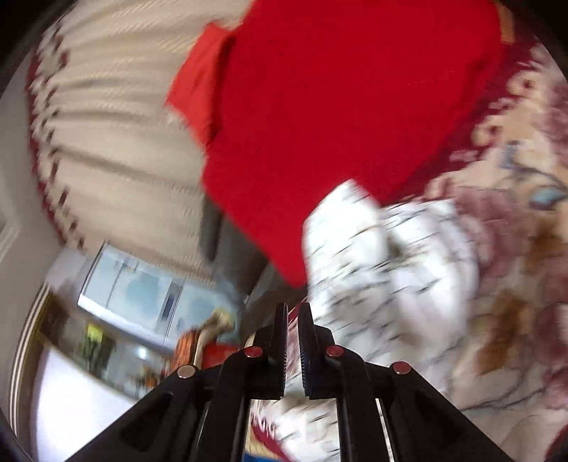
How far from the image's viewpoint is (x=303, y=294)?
657 millimetres

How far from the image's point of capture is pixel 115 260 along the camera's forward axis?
1.250 m

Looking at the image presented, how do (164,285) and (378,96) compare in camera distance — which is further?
(164,285)

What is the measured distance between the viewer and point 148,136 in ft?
2.474

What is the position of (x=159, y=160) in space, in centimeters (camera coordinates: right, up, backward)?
(-60.3, 42.6, -84.1)

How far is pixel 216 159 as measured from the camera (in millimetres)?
644

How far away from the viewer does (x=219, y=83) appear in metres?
0.455

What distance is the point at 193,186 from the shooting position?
94.3 cm

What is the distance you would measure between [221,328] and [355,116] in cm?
105.4

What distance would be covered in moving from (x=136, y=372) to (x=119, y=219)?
1347mm

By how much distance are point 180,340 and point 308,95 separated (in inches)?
44.55

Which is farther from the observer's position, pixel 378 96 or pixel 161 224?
pixel 161 224

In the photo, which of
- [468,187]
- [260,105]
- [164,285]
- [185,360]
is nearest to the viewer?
[468,187]

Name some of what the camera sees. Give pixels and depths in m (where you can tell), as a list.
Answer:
- cream ribbed curtain (117, 142): 0.753 m
- pale window-like panel (135, 288)
- white garment (391, 266)

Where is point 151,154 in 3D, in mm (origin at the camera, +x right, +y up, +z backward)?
(-645, 456, -819)

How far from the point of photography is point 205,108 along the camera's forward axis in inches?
20.58

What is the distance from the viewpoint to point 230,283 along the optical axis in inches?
41.57

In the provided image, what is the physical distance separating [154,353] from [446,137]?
186.5 centimetres
